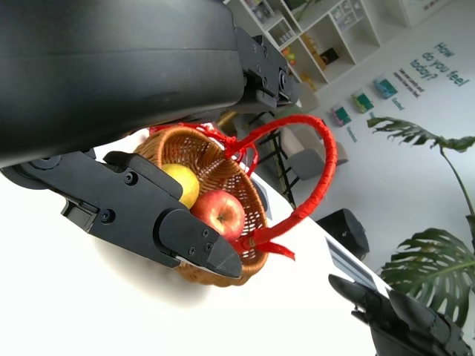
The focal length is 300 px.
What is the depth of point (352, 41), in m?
3.828
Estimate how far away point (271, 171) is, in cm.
332.1
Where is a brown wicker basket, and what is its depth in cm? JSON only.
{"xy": [260, 210], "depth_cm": 39.2}
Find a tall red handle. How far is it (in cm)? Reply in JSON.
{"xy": [325, 180], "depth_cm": 22.1}
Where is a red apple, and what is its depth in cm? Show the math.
Pixel: (219, 212)
Edges: (200, 195), (242, 227)
Size in the image = √((242 - 200)² + (227 - 195)²) = 53 px
Actual size ≈ 6.1 cm
Distance = focal length × actual size / size in the image = 300 × 6.1 / 53 = 34.5 cm
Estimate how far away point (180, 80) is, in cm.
7.4
